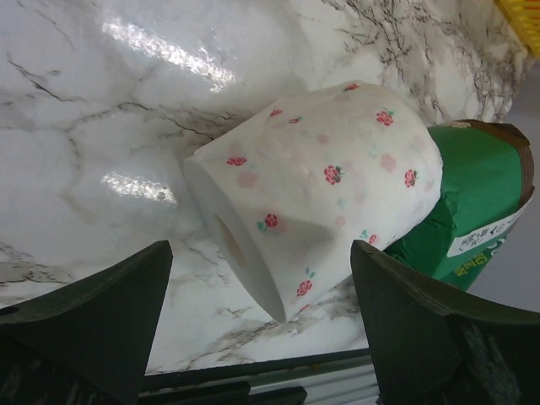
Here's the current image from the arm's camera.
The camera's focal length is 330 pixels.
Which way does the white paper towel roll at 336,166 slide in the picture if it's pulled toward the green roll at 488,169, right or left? right
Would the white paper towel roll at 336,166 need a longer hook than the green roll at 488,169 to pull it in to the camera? no
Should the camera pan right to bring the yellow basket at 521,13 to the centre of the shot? yes
